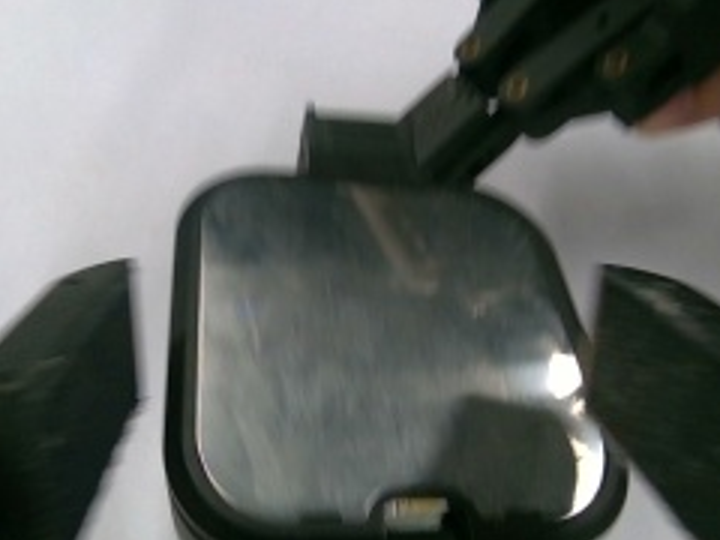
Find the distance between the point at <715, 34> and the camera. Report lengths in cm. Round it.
The depth is 16 cm.

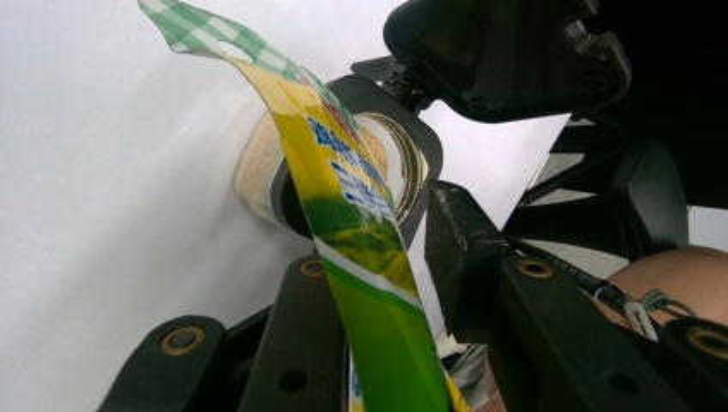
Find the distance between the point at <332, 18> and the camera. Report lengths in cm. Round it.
The depth is 23 cm.

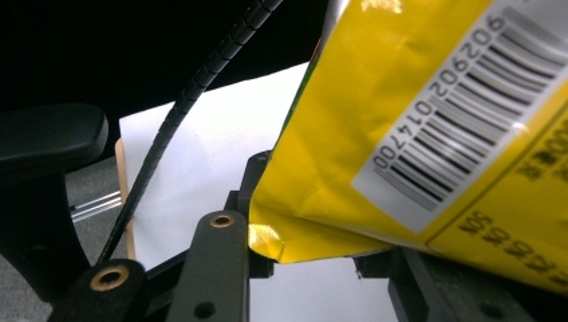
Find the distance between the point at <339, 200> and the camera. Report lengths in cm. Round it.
The depth is 6 cm.

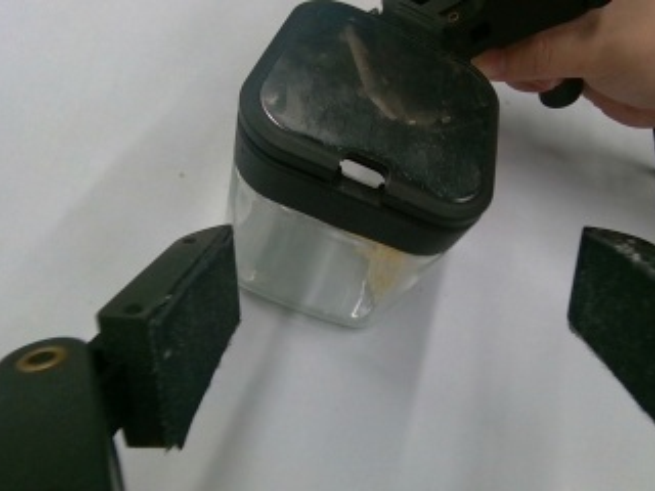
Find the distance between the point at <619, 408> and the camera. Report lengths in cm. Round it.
The depth is 20 cm.

